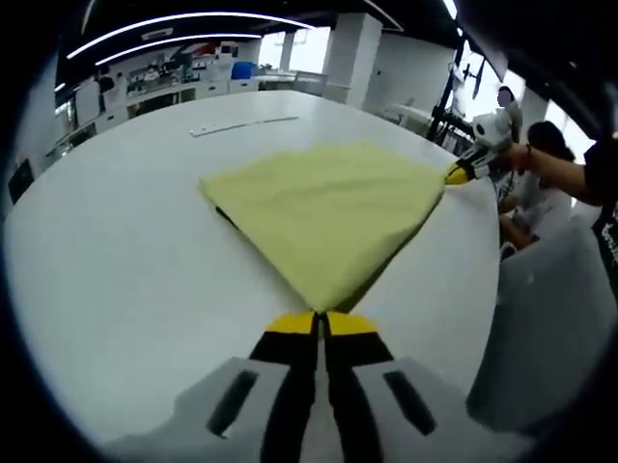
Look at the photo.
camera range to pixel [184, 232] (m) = 0.172
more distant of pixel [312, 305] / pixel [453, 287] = pixel [453, 287]
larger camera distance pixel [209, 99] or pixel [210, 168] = pixel [209, 99]
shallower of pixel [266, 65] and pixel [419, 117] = pixel [419, 117]
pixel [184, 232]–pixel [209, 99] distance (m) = 0.846
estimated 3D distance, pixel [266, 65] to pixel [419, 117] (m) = 4.752
